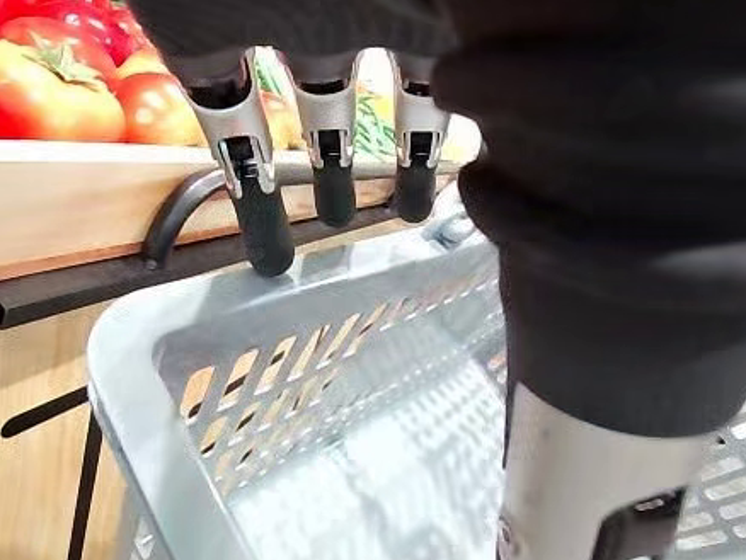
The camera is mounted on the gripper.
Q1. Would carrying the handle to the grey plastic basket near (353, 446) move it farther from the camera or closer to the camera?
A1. farther

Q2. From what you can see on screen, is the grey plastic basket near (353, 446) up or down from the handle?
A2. down

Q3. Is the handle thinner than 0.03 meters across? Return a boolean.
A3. True

